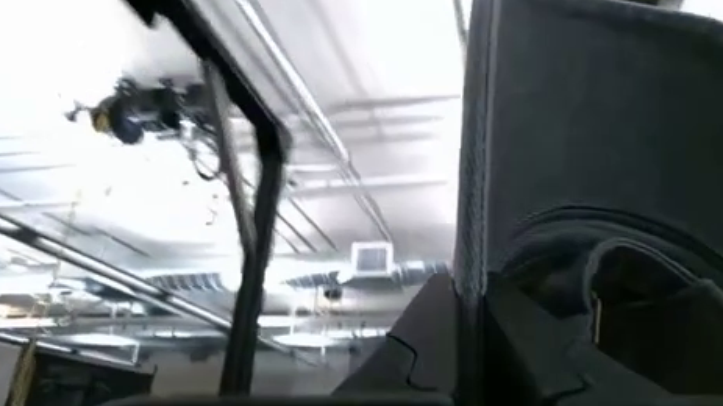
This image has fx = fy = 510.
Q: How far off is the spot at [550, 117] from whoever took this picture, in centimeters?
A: 16.0 cm.
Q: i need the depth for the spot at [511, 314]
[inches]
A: 3.1 in.
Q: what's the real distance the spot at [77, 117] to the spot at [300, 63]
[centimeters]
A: 133.1 cm.
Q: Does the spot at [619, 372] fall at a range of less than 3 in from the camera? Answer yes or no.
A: Yes.
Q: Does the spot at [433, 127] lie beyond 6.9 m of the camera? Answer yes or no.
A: No.
